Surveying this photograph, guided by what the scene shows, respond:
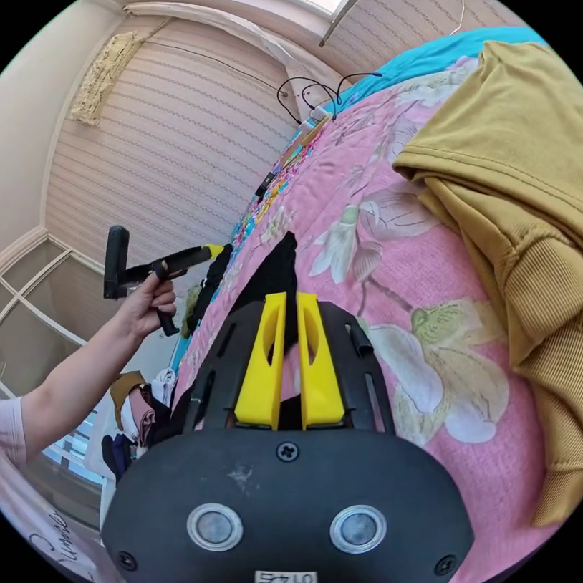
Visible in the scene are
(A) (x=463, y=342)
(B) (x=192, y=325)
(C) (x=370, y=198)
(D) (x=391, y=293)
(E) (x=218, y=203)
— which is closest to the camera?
(A) (x=463, y=342)

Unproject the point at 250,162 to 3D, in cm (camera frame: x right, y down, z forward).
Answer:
(-35.2, -111.2, 150.4)

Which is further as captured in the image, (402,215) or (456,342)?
(402,215)

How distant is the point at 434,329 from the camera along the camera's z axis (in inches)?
3.09

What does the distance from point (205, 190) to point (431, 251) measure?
1.93 m

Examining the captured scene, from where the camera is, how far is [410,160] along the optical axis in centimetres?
10.7

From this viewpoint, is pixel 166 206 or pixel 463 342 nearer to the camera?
pixel 463 342

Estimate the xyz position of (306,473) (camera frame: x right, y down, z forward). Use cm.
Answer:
(0.4, 4.5, 3.8)

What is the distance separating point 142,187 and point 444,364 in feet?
7.38

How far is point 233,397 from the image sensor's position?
62mm

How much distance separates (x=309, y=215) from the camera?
31.6 centimetres

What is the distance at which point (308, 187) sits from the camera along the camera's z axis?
0.38 m

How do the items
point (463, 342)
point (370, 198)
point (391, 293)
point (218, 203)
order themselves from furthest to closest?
1. point (218, 203)
2. point (370, 198)
3. point (391, 293)
4. point (463, 342)

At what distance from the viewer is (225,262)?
107.5cm

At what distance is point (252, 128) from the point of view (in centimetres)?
133.9

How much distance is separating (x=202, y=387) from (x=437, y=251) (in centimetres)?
13.0

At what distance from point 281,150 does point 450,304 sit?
6.092 ft

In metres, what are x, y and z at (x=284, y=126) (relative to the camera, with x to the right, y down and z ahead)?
(-0.054, -1.385, 1.358)

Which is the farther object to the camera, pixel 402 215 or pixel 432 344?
pixel 402 215

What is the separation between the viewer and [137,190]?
143.8 centimetres

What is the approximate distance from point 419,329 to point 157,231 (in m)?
2.24

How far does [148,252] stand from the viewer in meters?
1.81

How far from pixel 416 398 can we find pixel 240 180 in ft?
6.21
